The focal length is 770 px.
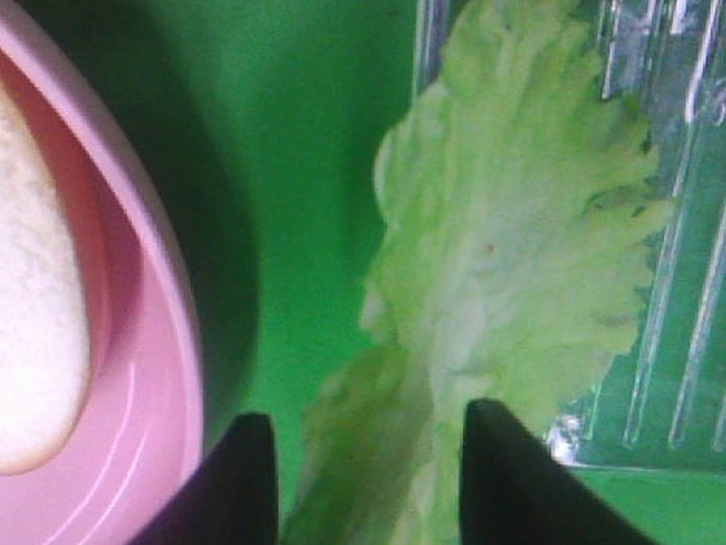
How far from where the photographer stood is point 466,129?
0.114m

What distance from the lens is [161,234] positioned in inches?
5.41

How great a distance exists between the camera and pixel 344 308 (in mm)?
180

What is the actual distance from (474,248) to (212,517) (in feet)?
0.236

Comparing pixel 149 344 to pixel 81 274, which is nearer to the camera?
pixel 81 274

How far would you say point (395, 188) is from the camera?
9.7cm

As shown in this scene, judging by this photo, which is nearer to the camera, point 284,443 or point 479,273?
point 479,273

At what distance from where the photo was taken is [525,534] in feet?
0.284

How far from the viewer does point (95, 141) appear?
0.126 m

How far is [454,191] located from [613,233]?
62 mm

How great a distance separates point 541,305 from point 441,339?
0.107 ft

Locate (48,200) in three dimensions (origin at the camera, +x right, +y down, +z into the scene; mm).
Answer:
(-57, -13, 140)

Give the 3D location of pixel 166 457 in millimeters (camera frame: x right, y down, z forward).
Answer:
(-44, 42, 175)

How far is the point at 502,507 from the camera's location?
0.314 feet

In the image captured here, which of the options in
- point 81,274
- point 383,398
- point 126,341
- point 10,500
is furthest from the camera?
point 10,500

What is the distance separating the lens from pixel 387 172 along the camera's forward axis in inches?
3.76

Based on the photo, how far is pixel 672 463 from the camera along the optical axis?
0.200 metres

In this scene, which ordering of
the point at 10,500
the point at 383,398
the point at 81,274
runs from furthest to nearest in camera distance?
the point at 10,500 → the point at 81,274 → the point at 383,398

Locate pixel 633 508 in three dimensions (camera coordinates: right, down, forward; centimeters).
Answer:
(7.2, 6.3, 20.9)

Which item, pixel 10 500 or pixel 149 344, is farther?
pixel 10 500

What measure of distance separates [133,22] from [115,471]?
0.103 metres

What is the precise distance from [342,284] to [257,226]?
0.92 inches
